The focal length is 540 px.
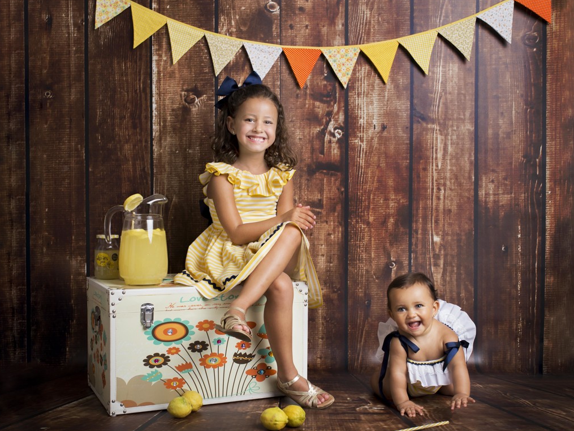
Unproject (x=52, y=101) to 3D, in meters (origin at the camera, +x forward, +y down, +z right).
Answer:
(1.95, -0.42, -0.85)

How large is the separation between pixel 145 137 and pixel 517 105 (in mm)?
1372

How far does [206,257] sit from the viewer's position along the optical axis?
1697 millimetres

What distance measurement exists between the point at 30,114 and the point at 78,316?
759mm

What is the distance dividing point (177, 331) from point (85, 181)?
2.50 feet

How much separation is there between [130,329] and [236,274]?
328 millimetres

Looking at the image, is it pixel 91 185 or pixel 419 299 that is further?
pixel 91 185

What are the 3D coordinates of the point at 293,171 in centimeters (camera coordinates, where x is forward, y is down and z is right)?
(183, -15, 2)

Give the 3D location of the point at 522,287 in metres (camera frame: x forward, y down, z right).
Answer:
(1.99, 0.27, 0.87)

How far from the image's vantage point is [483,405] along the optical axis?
1.54 meters

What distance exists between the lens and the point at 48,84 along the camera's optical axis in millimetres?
1950

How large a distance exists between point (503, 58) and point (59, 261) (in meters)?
1.80

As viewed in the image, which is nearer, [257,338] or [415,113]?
[257,338]

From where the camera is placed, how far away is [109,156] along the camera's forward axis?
196cm

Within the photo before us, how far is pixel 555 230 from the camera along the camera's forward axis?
6.50 feet

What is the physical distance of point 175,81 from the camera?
1.96m

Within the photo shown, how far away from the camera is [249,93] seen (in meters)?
1.79

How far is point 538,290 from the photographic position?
1987 mm

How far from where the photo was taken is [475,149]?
1.99 m

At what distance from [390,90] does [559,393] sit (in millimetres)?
1162
